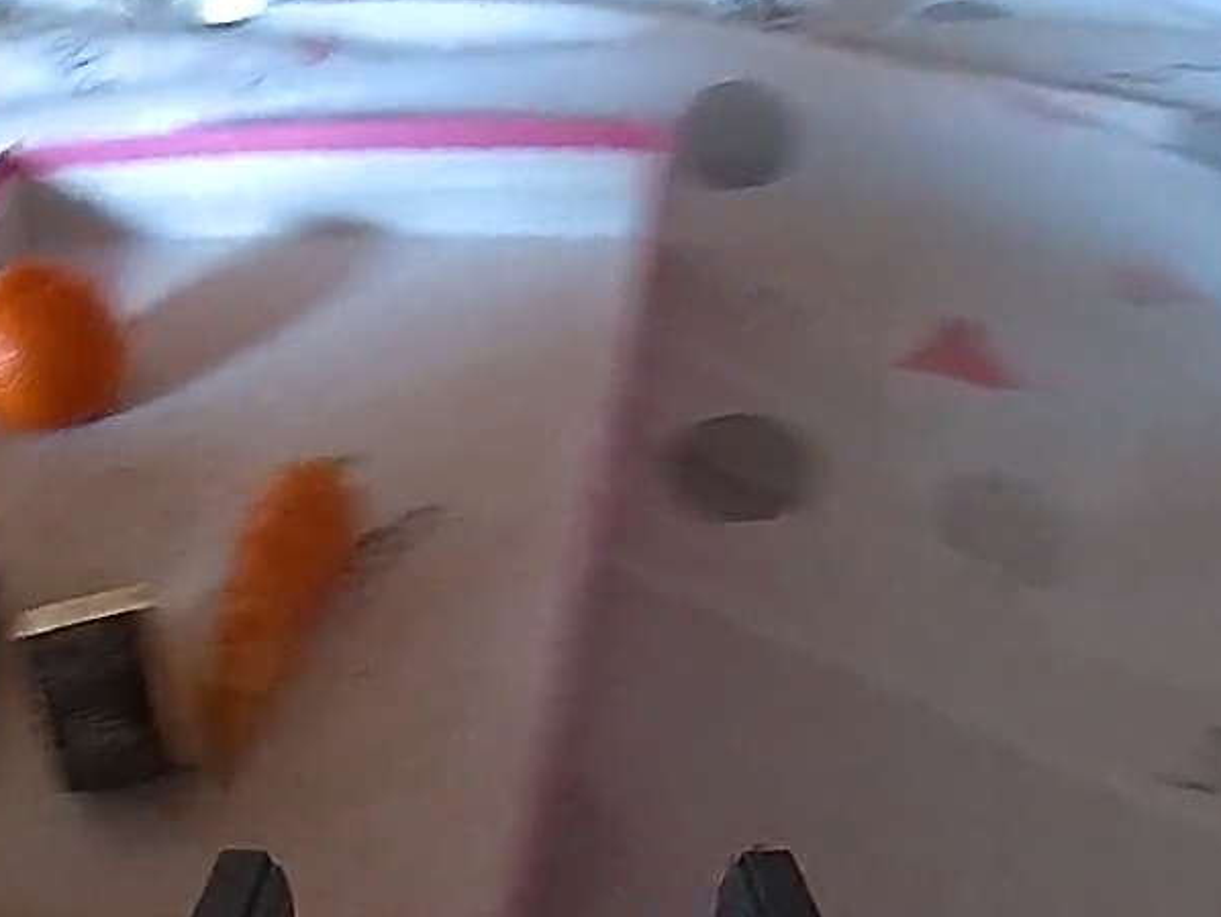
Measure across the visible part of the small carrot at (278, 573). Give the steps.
Actual span ≈ 5.5 cm
Edge pixels: (204, 724), (336, 459)
Span in pixels = √((336 - 204)² + (724 - 459)²) = 296 px
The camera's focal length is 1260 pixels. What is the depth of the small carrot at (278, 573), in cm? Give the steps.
Distance from the camera = focal length · actual span / span in pixels = 1260 · 5.5 / 296 = 23.4 cm
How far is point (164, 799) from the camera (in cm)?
20.9
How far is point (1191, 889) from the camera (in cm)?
18.2
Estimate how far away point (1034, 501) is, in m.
0.242
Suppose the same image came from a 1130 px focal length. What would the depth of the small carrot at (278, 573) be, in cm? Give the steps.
Distance from the camera = focal length · actual span / span in pixels = 1130 · 5.5 / 296 = 21.0 cm
